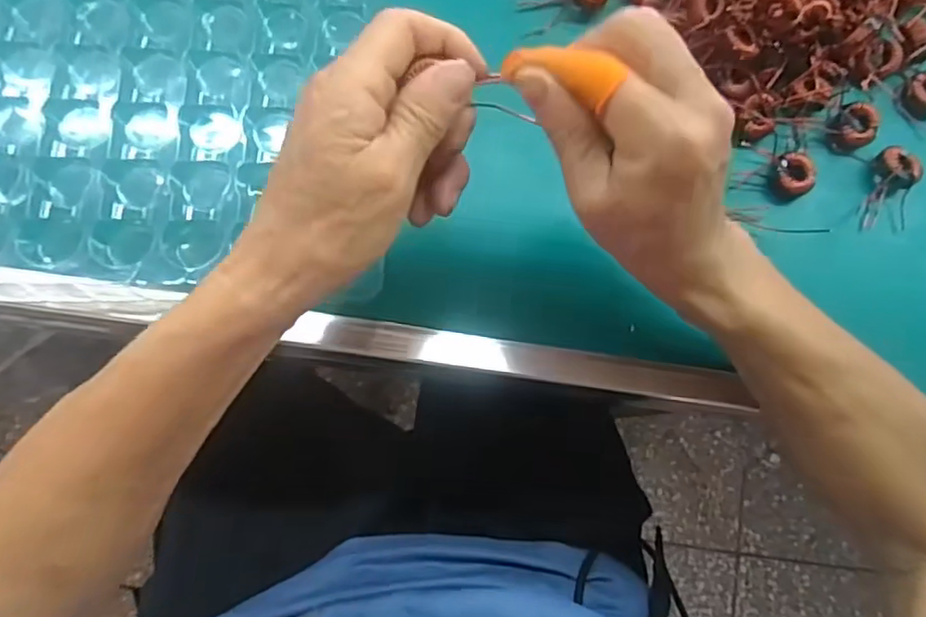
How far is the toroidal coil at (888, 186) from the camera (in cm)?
38.1
